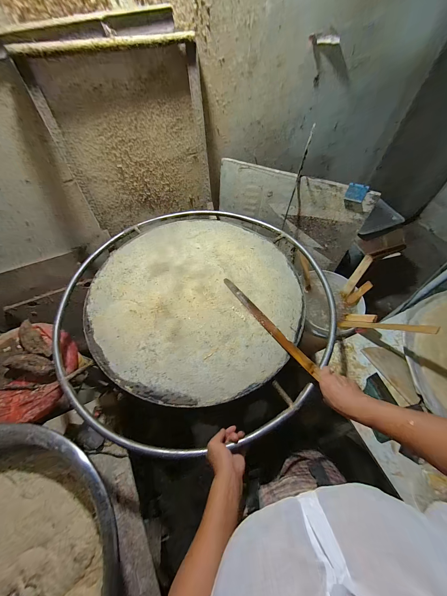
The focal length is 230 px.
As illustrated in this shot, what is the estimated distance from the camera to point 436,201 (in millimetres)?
2002

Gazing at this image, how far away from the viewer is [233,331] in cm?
62.3

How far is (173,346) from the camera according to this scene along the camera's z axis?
598 millimetres

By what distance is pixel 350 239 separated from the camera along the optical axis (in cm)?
97.5

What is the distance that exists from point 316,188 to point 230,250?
422 mm

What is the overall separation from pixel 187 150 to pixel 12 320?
1.066m

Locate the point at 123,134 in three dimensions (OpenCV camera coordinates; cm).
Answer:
(-32.6, -52.6, 76.3)

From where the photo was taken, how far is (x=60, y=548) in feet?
1.606

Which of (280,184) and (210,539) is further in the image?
(280,184)

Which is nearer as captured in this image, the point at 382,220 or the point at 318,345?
the point at 318,345

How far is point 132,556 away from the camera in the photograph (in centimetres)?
53.9

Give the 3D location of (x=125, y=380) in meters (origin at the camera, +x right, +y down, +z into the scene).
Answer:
(-0.237, 0.201, 0.548)

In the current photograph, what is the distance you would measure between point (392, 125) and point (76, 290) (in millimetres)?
1720

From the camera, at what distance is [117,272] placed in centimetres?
73.3

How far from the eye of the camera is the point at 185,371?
563 millimetres

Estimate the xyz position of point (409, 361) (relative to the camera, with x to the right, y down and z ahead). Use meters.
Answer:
(0.612, 0.214, 0.753)

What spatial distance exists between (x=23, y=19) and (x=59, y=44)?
0.070 m

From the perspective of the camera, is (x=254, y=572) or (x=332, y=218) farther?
(x=332, y=218)

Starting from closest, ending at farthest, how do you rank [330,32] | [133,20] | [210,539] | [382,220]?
[210,539] → [133,20] → [330,32] → [382,220]

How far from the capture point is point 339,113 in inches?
42.01

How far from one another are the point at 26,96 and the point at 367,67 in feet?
3.942

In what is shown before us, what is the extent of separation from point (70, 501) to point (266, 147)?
1.366 meters

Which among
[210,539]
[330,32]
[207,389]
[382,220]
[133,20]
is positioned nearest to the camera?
[210,539]
